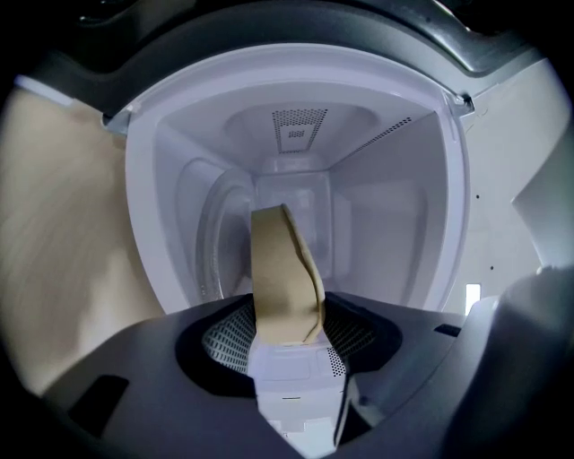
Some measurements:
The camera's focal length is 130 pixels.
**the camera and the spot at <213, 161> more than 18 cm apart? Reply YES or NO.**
NO

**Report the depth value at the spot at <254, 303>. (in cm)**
8.2

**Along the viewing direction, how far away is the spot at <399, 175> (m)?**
0.101

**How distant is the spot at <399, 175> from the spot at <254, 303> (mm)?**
163

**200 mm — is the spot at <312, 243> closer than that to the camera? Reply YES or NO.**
NO

